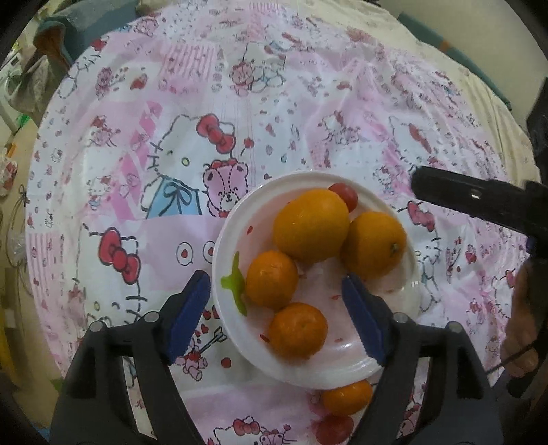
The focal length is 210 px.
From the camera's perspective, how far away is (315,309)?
14.6 cm

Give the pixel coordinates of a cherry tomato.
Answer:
(344, 193)

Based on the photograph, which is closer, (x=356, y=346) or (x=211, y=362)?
(x=211, y=362)

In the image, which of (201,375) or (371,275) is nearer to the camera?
(201,375)

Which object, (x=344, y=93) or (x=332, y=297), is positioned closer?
(x=332, y=297)

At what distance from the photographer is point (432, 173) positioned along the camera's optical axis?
3.39 inches

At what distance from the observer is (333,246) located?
0.158 metres

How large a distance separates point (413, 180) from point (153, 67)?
350 mm

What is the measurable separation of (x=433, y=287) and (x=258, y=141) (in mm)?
264

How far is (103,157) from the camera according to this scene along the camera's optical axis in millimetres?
158

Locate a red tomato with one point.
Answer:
(333,430)

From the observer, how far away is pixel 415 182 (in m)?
0.094

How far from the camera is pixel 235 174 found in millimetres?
196

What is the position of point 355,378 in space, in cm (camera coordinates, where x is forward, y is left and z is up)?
(12.6, -6.5, -12.8)

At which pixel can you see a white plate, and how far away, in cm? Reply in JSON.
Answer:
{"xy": [355, 355], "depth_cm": 14.9}

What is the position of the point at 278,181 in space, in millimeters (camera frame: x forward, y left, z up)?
(191, -3, 35)

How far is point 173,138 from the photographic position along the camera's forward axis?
19.7 centimetres

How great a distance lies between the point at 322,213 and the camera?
0.150m

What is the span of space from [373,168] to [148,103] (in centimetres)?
30.0

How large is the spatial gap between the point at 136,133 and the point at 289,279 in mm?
221
